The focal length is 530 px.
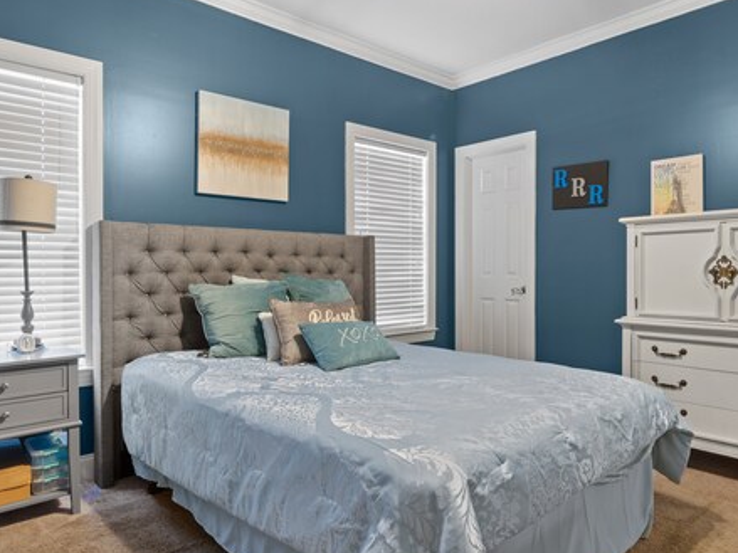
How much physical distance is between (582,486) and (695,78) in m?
2.89

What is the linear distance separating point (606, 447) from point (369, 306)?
2317mm

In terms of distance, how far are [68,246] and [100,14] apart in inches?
49.9

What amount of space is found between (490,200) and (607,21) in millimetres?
1600

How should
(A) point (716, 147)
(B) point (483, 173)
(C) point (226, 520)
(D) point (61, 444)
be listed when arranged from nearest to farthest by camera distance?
(C) point (226, 520)
(D) point (61, 444)
(A) point (716, 147)
(B) point (483, 173)

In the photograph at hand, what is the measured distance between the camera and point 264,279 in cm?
339

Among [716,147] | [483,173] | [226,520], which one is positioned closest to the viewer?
[226,520]

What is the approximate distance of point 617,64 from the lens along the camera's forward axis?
12.0 feet

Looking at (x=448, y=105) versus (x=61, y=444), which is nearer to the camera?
(x=61, y=444)

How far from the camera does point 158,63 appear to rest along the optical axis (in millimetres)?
3142

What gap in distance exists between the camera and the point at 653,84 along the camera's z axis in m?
3.48

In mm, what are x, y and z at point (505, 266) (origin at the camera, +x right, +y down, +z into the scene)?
(1147, -89, 4425)

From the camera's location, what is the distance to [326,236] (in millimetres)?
3739

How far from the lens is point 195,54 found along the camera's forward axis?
3.28 metres

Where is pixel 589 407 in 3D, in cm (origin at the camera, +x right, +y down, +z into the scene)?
(75, 44, 180)

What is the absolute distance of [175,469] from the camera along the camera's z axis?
2.18m

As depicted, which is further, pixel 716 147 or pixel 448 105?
pixel 448 105

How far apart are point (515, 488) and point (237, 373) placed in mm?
1350

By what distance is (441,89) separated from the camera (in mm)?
4715

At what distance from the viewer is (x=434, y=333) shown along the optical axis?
4.68 m

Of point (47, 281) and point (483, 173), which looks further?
point (483, 173)

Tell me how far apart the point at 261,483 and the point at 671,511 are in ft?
6.51

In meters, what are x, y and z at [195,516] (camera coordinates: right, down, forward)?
(-0.70, 0.98, 2.25)
